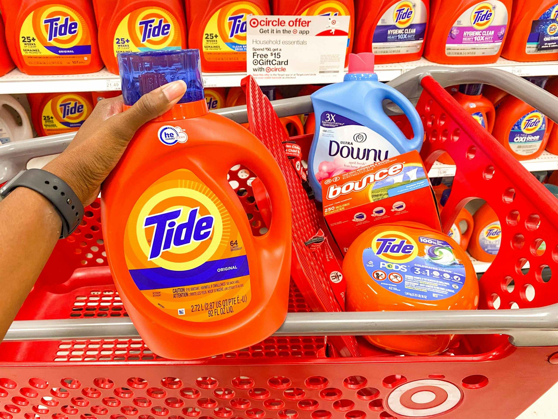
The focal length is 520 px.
Depth-wise, of the bounce dryer sheet box and the spot at pixel (324, 39), the nearer is the bounce dryer sheet box.
The orange tide detergent bottle at (192, 223) appears at a camera distance of 49.8 centimetres.
Measured point to point, the orange tide detergent bottle at (192, 223) and the spot at pixel (360, 7) are 73.4 centimetres apart.
The camera depth at the tide pods container is 60.0 centimetres.
